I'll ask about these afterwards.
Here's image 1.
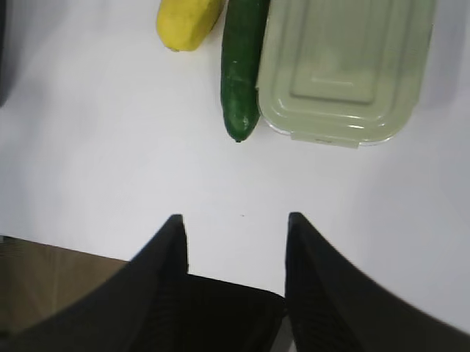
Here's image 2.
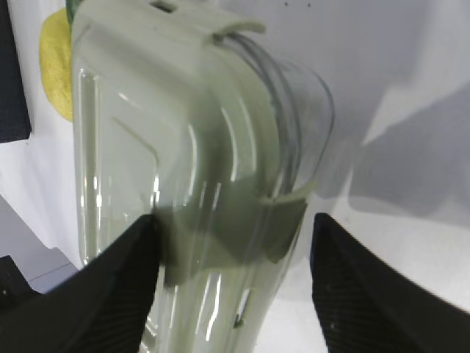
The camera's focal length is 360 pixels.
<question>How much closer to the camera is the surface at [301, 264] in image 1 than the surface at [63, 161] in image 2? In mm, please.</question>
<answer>260</answer>
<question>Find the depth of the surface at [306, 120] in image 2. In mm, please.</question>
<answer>142</answer>
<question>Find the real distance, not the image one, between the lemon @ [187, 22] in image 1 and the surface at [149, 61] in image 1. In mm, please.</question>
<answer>75</answer>
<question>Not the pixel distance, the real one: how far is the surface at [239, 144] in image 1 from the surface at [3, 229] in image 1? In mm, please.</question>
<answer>296</answer>
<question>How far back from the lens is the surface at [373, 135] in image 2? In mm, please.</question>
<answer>128</answer>
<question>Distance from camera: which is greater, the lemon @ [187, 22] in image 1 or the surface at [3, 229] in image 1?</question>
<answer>surface at [3, 229] in image 1</answer>
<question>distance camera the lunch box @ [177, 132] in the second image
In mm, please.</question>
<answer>94</answer>
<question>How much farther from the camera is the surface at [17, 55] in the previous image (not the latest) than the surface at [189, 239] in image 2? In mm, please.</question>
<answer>299</answer>
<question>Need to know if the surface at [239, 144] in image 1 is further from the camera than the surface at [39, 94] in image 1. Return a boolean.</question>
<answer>false</answer>
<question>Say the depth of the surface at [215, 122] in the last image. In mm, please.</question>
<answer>91</answer>
